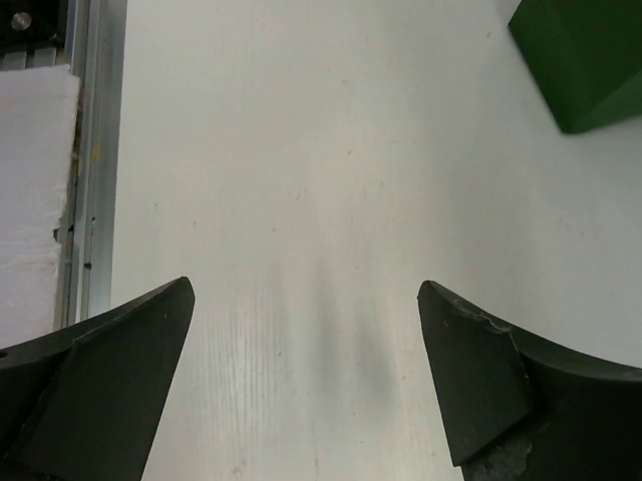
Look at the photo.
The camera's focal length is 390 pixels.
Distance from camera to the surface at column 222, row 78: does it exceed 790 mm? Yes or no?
no
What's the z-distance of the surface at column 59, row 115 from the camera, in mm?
approximately 354 mm
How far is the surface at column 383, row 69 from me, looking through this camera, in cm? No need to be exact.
approximately 34 cm
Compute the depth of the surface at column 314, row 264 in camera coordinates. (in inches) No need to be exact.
approximately 12 in
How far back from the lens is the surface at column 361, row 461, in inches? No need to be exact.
approximately 11 in
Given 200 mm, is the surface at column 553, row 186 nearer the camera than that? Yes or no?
no
